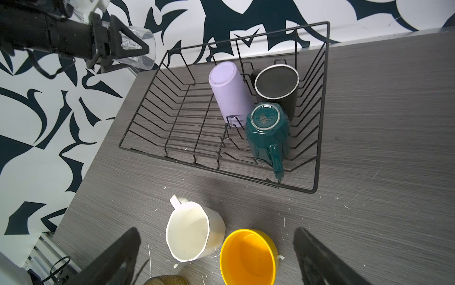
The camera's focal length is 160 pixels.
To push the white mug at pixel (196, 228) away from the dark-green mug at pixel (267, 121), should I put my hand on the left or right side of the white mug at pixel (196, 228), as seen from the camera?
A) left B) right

B

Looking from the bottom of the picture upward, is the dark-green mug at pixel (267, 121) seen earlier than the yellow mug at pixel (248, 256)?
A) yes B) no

B

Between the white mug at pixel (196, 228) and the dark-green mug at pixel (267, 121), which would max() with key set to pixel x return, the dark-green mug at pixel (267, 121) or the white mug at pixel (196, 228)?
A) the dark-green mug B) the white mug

A

